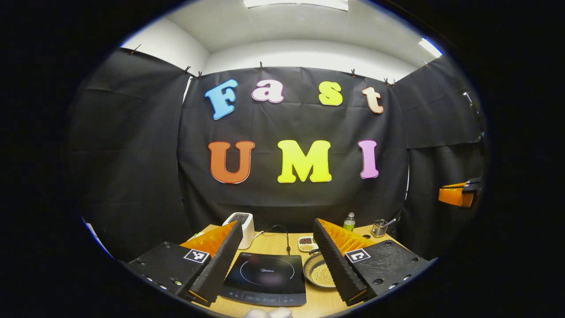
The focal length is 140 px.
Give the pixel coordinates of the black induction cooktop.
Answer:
(266, 278)

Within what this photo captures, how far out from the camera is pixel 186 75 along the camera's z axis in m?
0.76

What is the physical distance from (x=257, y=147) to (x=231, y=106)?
0.38 metres

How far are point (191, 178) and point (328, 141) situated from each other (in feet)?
3.12

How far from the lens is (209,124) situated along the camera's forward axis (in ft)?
2.76

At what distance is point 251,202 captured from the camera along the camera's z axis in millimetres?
827

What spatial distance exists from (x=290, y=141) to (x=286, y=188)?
321mm

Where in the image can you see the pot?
(320, 274)

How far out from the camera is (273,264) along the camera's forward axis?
1.347 ft

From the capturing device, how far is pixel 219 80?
2.794ft

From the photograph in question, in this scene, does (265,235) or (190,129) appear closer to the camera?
(265,235)

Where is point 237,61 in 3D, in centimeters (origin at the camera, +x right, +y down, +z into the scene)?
(-39.7, -101.8, 90.9)

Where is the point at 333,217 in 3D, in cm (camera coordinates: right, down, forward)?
(34.5, 42.0, 82.8)

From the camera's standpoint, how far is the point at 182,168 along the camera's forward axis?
2.710 feet

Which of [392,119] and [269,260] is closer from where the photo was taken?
[269,260]

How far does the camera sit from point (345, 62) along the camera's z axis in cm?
89.6

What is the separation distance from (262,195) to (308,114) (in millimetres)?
649

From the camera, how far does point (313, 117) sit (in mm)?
850

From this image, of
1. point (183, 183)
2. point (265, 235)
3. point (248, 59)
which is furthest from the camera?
point (248, 59)

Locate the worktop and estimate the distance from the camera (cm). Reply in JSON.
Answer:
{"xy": [278, 245], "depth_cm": 61.9}
